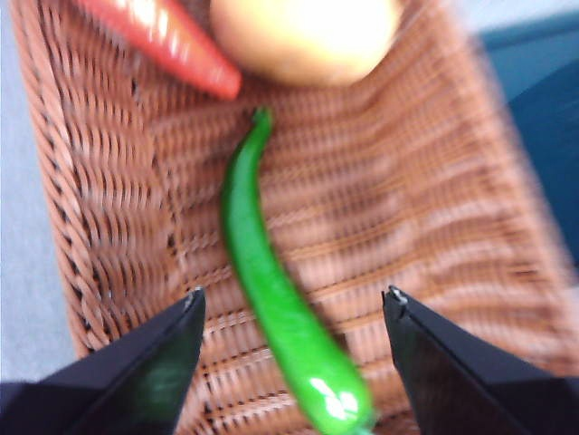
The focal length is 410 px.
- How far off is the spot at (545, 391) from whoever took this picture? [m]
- Roughly 0.06 metres.
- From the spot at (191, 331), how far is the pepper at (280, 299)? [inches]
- ~3 inches
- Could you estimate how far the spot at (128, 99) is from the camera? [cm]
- Maybe 23 centimetres.
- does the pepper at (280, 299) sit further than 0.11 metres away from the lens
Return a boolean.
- True
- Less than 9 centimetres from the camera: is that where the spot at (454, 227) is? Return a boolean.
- False
